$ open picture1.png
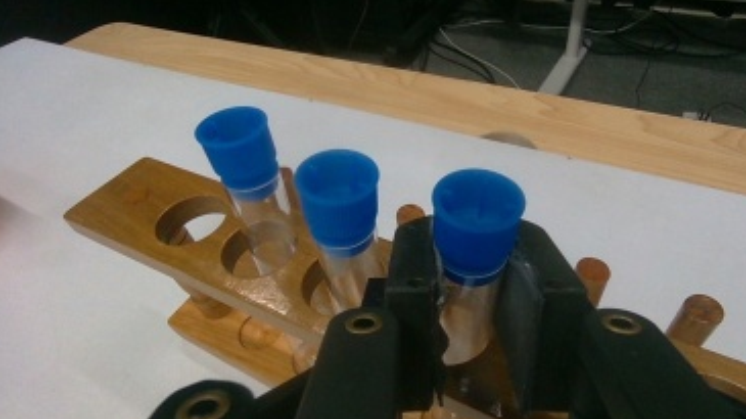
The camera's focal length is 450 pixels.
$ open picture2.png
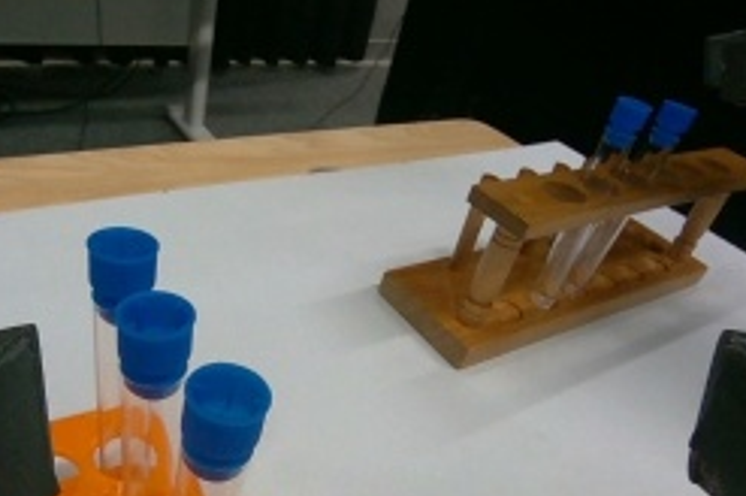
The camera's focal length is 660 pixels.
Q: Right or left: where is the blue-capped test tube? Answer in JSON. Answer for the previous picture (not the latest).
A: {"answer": "left"}
